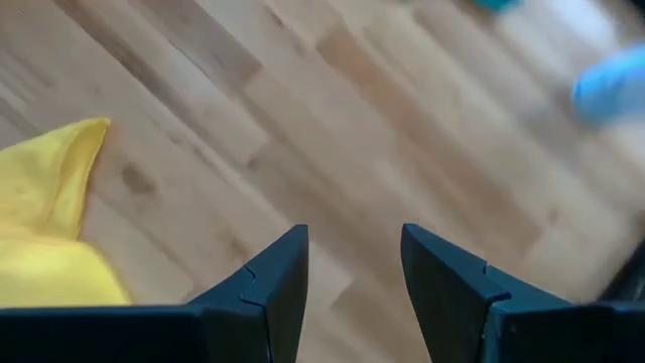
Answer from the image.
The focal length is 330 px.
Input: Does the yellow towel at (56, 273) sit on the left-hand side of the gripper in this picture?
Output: Yes
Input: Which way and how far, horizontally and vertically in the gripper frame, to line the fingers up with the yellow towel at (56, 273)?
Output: Move 8.5 inches left and 3.8 inches down.
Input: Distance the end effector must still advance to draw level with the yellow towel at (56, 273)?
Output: It's 4.3 inches.
